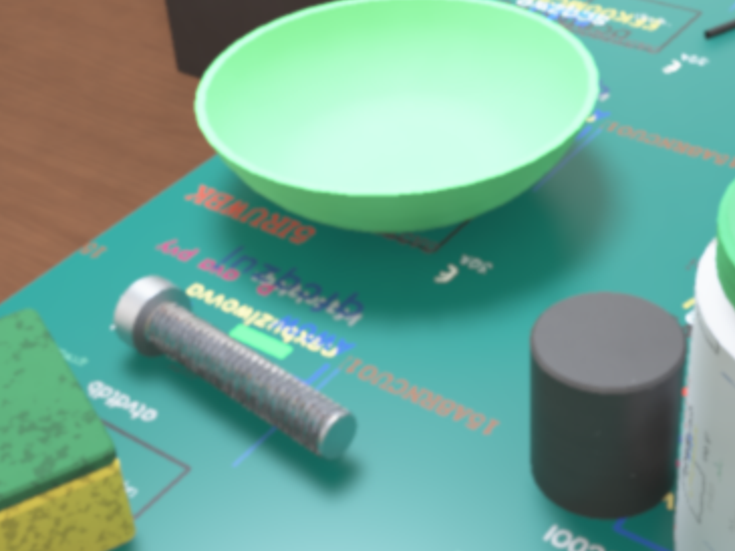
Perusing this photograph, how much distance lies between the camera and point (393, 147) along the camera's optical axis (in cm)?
53.1

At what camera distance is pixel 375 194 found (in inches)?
17.28

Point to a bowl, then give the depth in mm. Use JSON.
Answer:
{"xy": [397, 109], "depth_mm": 552}

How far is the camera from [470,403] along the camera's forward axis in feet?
1.370

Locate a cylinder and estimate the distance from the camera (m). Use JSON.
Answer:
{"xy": [607, 403], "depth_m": 0.348}

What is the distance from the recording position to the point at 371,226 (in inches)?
18.18

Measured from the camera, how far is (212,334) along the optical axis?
1.390ft

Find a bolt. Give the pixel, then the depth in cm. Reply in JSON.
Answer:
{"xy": [230, 366], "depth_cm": 41.2}

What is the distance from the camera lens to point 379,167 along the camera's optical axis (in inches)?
20.49

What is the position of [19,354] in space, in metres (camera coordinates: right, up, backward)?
(-0.102, -0.023, -0.395)

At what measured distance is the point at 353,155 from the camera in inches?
20.82

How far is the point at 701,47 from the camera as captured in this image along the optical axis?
0.586 meters

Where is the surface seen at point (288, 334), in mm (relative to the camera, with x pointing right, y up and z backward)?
(-26, -20, -450)
